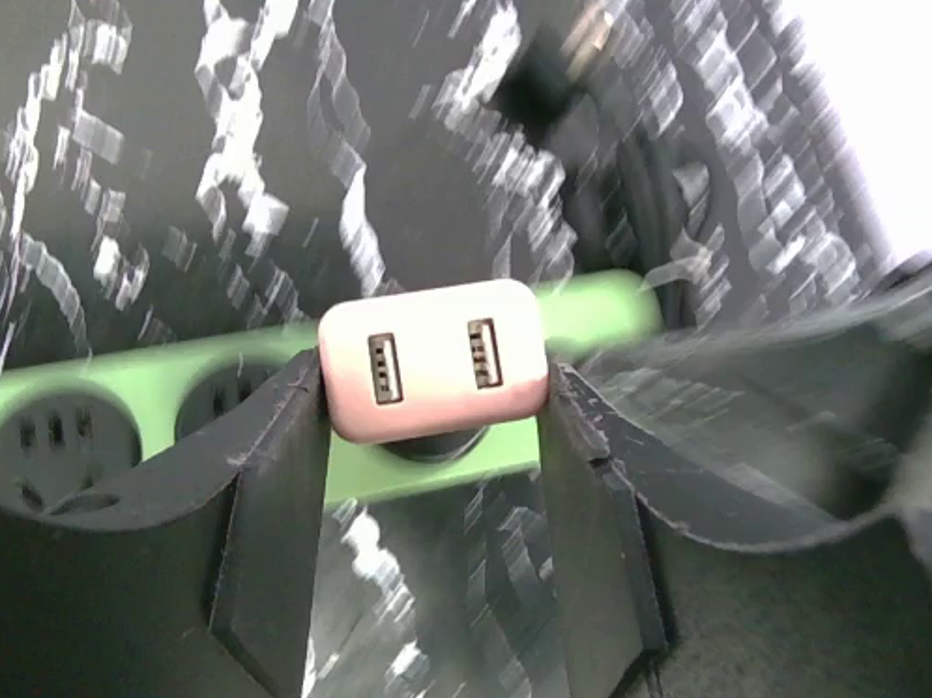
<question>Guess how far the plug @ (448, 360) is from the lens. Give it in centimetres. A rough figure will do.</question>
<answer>13 cm.</answer>
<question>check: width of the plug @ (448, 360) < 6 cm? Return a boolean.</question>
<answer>True</answer>
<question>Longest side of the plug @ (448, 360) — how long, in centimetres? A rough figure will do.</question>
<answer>4 cm.</answer>
